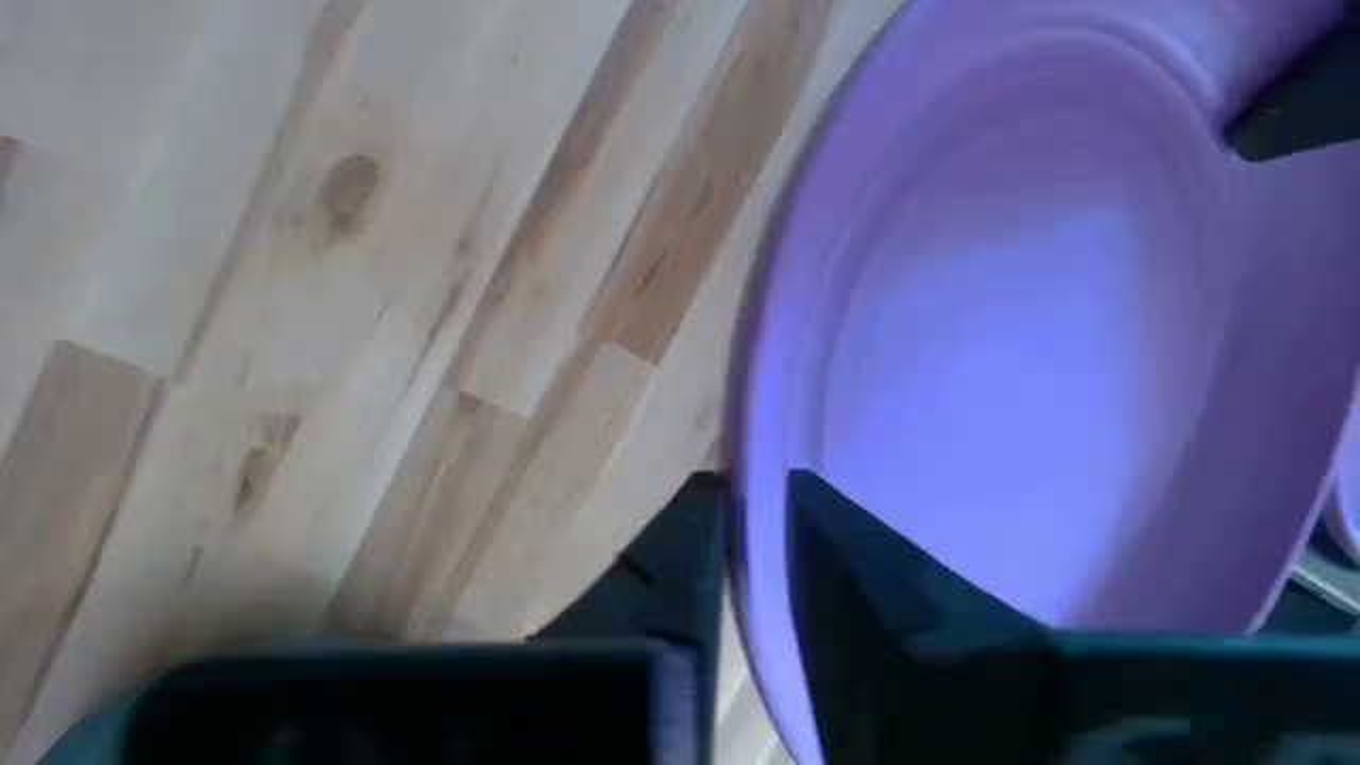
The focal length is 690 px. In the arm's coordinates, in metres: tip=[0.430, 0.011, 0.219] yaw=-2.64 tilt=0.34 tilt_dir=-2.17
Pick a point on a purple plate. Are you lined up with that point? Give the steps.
Purple plate: pixel (1055, 304)
Spot straight below the gripper: (567, 328)
Gap right in the picture ≈ 0.087 m
Gap up in the picture ≈ 0.026 m
Picture right, in the arm's axes = (cos(yaw), sin(yaw)) = (cos(-2.64), sin(-2.64)) = (-0.877, -0.481)
Picture up, in the arm's axes = (-sin(yaw), cos(yaw)) = (0.481, -0.877)
Move = gap right × picture right + gap up × picture up = 0.087 × (-0.877, -0.481) + 0.026 × (0.481, -0.877) = (-0.064, -0.065) m
Goal = tip + move = (0.430, 0.011) + (-0.064, -0.065) = (0.366, -0.054) m
Distance to move = √((-0.064)² + (-0.065)²) = 0.091 m
Lined up (within 0.02 m)? 0.091 ≥ 0.02, so no
